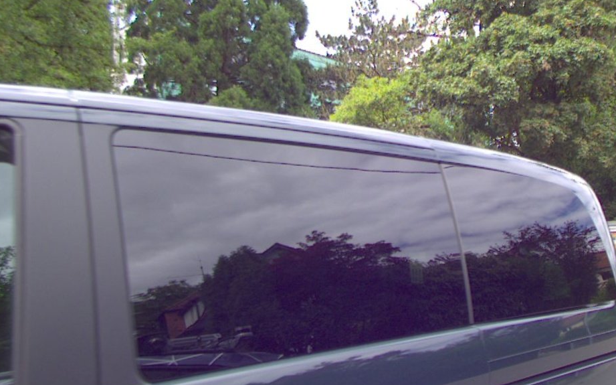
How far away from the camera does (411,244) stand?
200 cm

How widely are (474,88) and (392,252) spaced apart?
9.96 metres

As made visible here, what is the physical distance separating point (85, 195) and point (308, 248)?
1.96ft

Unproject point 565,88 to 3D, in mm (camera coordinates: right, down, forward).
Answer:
(5161, -2012, 13039)

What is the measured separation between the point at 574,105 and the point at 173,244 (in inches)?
432

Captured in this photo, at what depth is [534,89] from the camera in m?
14.1

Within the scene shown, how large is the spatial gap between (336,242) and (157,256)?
0.56m

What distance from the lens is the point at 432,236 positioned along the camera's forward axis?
6.68 feet

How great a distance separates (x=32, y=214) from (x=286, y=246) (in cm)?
63

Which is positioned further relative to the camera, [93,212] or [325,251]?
[325,251]

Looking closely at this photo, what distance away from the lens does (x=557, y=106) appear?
37.7 ft

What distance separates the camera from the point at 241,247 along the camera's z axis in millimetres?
1666

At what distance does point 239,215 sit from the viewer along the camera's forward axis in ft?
5.90

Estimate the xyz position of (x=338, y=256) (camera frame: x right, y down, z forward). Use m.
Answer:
(0.09, 0.19, 2.00)

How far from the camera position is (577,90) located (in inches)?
520

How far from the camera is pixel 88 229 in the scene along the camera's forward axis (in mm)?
1397

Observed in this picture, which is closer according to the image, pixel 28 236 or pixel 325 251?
pixel 28 236

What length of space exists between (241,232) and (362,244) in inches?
17.4

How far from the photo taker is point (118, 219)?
1.50 metres

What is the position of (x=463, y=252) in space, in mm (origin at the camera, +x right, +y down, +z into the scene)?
(509, 190, 2127)
